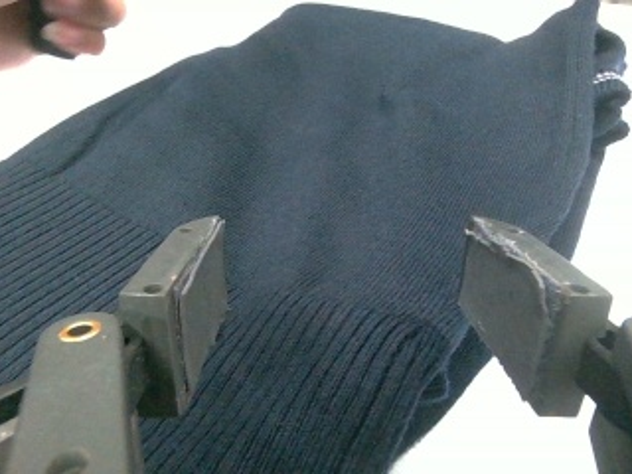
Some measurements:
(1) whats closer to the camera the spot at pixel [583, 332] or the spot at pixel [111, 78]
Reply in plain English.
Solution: Between the spot at pixel [583, 332] and the spot at pixel [111, 78], the one more in the foreground is the spot at pixel [583, 332].
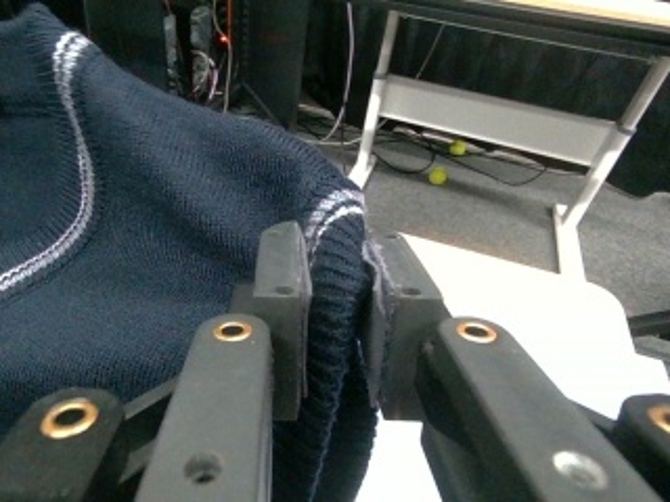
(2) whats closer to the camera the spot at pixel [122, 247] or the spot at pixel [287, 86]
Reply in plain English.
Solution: Between the spot at pixel [122, 247] and the spot at pixel [287, 86], the one more in the foreground is the spot at pixel [122, 247].
